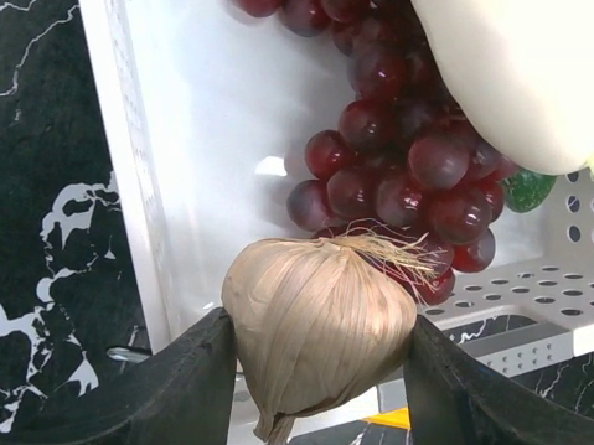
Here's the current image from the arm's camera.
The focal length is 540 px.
Question: Someone wants to drag the garlic bulb to the white radish. Do they drag it right or left in the picture?
[1] right
[2] left
Answer: [1] right

Question: The white radish doesn't move, so does the cucumber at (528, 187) have to travel farther from the camera or closer to the camera to get to it?
[1] closer
[2] farther
Answer: [1] closer

Question: Where the cucumber is the reference, is the garlic bulb right or left of it in the photo?
[1] left
[2] right
Answer: [1] left

Question: Which side is the cucumber on compared to the white slotted basket at (218, 88) in the image, right or left?
[1] left
[2] right
Answer: [2] right

Question: compared to the garlic bulb, is the white slotted basket at (218, 88) closer to or farther from the camera?
[1] closer
[2] farther
Answer: [2] farther

